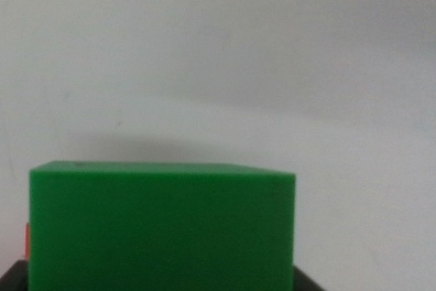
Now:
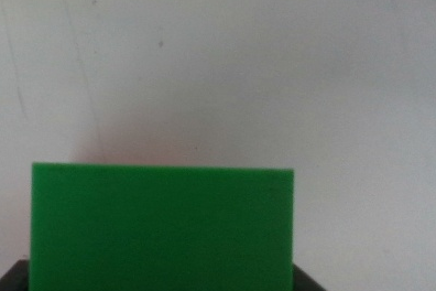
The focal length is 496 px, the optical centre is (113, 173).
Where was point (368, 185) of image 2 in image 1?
hidden
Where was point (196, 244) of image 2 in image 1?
moved
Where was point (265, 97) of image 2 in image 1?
hidden
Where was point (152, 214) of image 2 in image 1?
moved
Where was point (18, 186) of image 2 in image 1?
[7, 234]
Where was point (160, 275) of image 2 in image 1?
moved
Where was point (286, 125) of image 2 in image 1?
hidden
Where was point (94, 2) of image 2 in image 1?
[67, 92]
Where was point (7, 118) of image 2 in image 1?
[0, 181]
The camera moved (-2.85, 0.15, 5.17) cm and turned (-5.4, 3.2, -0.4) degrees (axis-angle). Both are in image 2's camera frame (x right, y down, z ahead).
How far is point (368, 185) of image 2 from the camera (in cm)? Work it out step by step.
Match in image 1: hidden, so can't triangulate
Depth ≈ 19.5 cm
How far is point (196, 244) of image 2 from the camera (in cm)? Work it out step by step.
Match in image 1: it moved, so can't triangulate
Depth ≈ 9.2 cm
